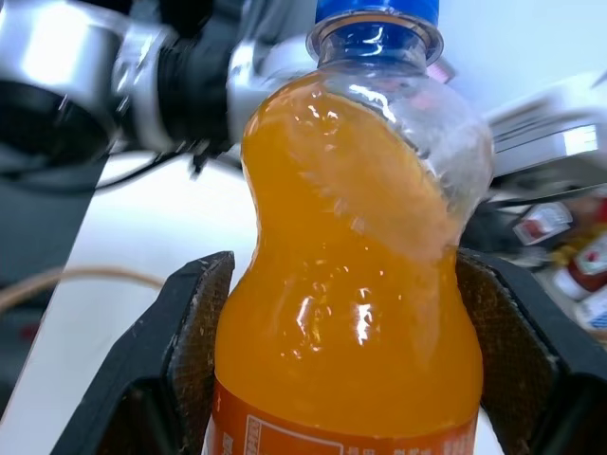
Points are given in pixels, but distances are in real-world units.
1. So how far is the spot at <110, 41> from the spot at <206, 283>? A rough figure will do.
About 18 cm.
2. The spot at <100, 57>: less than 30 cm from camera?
Yes.
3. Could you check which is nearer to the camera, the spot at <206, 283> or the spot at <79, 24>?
The closer one is the spot at <206, 283>.
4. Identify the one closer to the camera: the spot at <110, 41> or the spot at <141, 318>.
The spot at <141, 318> is closer.
